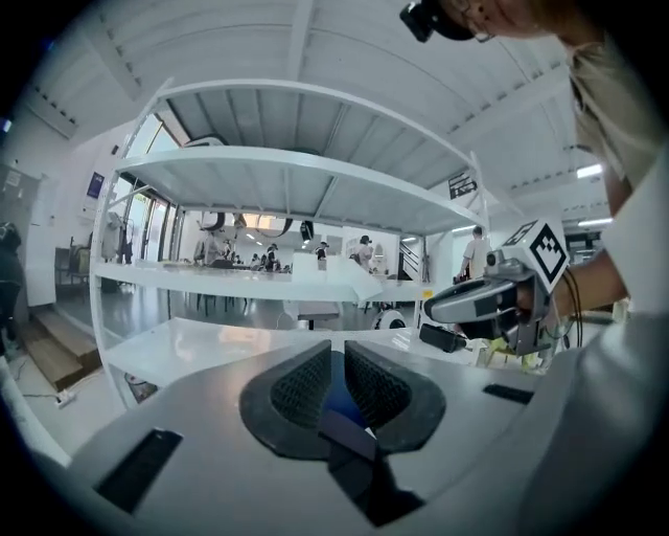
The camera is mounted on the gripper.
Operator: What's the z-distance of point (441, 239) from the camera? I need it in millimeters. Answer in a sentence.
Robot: Along the camera's viewing axis, point (441, 239) is 1226 mm out.
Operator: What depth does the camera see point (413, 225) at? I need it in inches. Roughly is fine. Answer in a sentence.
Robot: Measured from the camera, point (413, 225) is 42 in away.
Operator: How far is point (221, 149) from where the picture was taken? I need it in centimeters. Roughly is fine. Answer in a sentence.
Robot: Point (221, 149) sits 37 cm from the camera.
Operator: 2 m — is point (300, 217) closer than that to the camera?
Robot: Yes.
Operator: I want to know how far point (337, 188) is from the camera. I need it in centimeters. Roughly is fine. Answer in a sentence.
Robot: The distance from the camera to point (337, 188) is 67 cm.
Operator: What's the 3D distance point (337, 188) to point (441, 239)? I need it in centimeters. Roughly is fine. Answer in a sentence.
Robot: The real-world distance between point (337, 188) and point (441, 239) is approximately 107 cm.
